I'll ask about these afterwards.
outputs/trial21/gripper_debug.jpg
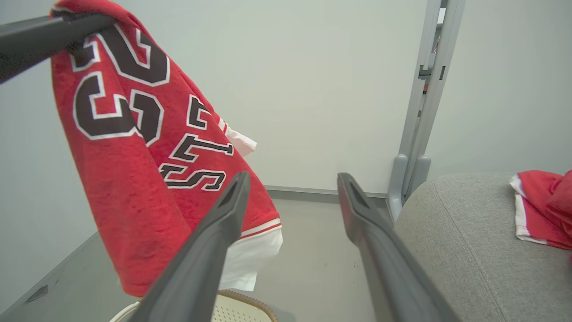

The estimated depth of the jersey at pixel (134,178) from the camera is 13.4 cm.
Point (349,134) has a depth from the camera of 66.9 cm.
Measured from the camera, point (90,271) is 61.7 cm away.
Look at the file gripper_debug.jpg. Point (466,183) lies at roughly 36.1 cm from the camera.
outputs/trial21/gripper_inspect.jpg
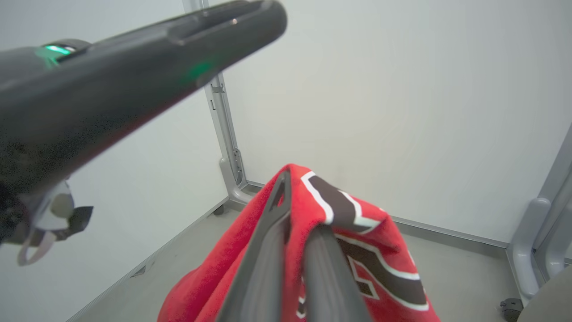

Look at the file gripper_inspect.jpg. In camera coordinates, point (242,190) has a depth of 98.3 cm.
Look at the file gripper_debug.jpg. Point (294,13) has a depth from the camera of 54.2 cm.
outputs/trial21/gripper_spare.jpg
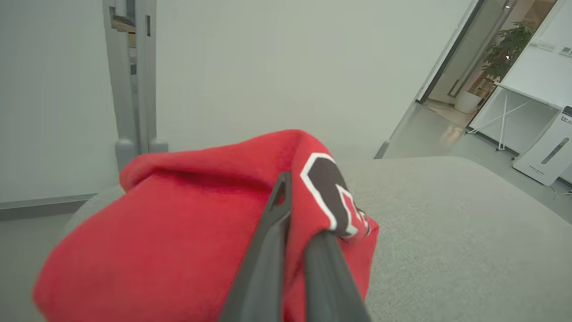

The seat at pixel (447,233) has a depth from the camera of 29.7 cm.
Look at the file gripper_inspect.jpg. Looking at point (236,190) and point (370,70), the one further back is point (236,190).
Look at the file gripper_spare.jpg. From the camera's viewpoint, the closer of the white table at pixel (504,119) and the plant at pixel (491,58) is the white table.
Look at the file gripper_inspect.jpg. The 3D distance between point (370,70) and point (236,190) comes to 60.8 cm.
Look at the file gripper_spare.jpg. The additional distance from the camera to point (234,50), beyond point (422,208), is 13.2 cm.
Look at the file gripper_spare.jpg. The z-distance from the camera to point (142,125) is 47.4 cm.
